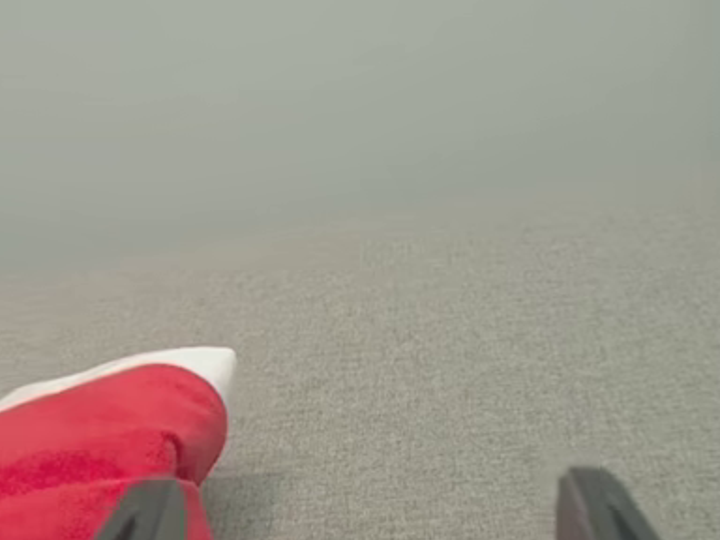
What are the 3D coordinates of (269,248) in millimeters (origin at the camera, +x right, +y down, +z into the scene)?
(-46, -9, 471)

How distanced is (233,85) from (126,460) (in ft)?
1.975

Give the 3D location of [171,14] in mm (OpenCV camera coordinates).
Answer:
(-149, -197, 766)

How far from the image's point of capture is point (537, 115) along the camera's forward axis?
30.77 inches

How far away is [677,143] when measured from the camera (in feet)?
2.560

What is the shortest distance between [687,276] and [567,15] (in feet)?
1.446

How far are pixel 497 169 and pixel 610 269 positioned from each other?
1.419 ft

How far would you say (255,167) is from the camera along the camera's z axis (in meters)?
0.813

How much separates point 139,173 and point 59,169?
7.1 centimetres

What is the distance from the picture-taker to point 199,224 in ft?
2.742

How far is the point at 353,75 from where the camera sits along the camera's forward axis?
30.61 inches

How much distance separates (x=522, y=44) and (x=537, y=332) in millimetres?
473

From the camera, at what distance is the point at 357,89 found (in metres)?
0.781

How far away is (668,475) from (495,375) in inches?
3.00

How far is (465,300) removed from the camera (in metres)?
0.369

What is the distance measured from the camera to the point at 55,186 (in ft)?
2.728

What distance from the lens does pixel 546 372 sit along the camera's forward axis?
12.14 inches

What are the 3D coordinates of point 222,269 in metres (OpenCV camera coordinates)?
(-0.068, 0.001, 0.457)
